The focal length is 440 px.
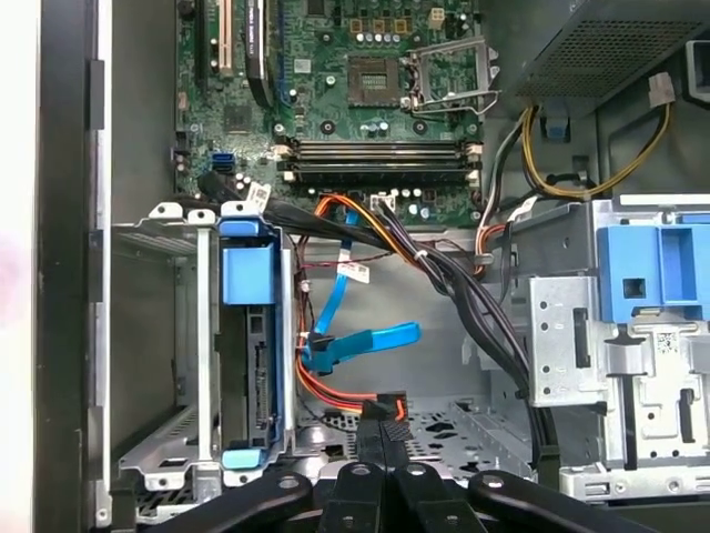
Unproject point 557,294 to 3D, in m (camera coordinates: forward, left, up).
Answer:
(0.208, -0.097, -0.011)

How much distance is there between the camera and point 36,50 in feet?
0.621

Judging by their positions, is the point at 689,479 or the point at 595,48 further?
the point at 595,48

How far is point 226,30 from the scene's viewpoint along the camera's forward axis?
0.342 m

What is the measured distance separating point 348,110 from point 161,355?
0.777 ft

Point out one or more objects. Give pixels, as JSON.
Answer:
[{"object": "power connector", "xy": [384, 406]}]

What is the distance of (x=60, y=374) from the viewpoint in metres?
0.182

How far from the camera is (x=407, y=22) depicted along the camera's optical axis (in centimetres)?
36.2

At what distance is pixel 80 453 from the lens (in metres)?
0.180

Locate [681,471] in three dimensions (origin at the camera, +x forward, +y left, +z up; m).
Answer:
(0.205, -0.155, -0.094)

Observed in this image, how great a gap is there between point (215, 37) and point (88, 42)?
0.177 m

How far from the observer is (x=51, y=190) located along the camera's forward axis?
0.607 feet

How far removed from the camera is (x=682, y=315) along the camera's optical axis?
0.211 m

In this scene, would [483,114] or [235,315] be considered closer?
[235,315]

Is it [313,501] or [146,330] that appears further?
[146,330]

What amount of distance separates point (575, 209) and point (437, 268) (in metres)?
0.094

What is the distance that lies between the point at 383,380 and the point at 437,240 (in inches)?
4.86

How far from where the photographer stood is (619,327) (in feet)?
0.692
